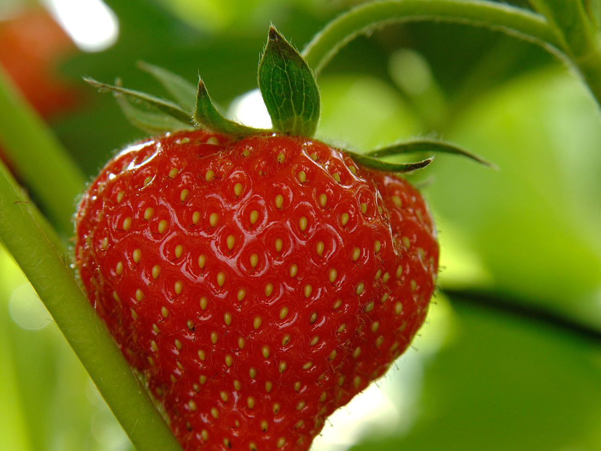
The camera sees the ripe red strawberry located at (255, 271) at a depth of 12 centimetres.
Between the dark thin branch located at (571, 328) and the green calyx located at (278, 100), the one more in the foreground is the green calyx.
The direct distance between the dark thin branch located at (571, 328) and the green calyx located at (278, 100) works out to 7 centimetres.
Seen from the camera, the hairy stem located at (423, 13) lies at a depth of 12 centimetres.
